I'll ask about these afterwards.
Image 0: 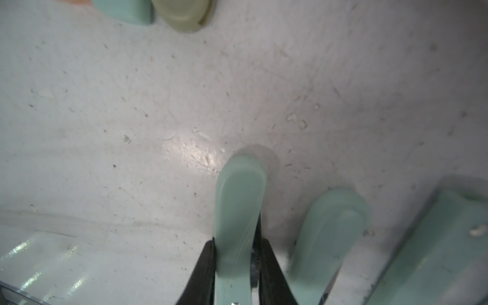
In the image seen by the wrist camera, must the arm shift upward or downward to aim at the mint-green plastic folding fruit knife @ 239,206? up
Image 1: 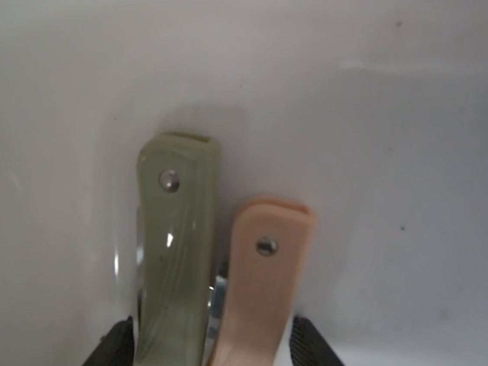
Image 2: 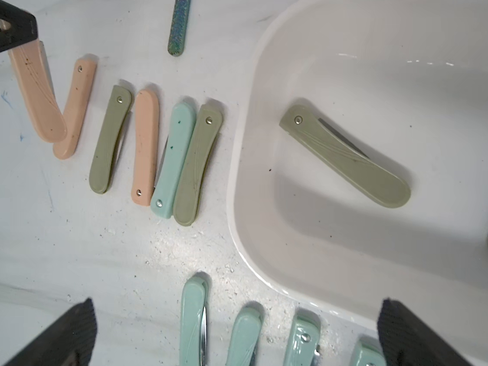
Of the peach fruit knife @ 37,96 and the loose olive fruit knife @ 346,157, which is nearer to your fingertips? loose olive fruit knife
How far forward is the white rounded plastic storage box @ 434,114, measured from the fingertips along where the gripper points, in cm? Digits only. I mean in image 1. 1.0
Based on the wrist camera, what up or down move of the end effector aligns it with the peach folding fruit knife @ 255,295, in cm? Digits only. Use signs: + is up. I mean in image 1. +1.9
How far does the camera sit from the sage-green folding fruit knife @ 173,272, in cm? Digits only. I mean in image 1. 8.2
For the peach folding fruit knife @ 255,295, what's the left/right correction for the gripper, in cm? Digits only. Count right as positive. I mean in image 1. +1.2
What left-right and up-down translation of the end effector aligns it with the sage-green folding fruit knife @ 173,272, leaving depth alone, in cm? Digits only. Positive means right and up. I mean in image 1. (-1.2, +2.8)
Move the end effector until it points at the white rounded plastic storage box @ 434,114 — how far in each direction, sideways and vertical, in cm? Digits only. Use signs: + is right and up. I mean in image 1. (+5.6, +6.7)
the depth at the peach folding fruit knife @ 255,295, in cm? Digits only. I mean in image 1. 8.6
